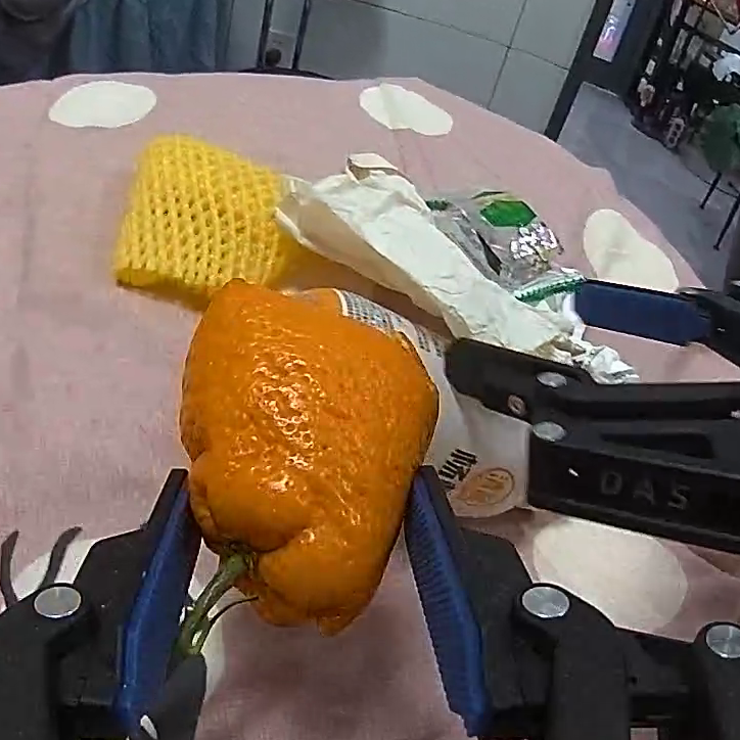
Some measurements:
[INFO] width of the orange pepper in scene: 0.044m
